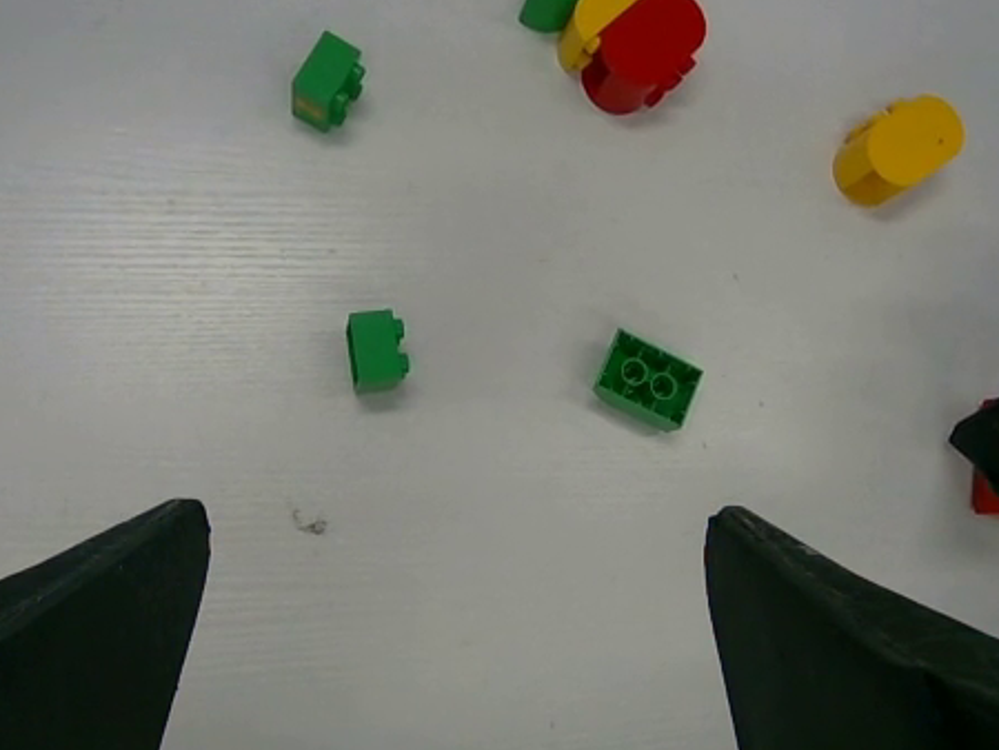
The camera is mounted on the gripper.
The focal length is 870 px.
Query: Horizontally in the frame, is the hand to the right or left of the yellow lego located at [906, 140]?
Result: Left
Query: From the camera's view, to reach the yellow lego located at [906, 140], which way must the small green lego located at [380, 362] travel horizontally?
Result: Right
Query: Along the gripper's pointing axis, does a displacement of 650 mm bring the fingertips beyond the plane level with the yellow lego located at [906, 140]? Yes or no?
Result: Yes
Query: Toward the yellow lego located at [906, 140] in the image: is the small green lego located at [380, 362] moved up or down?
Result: Up
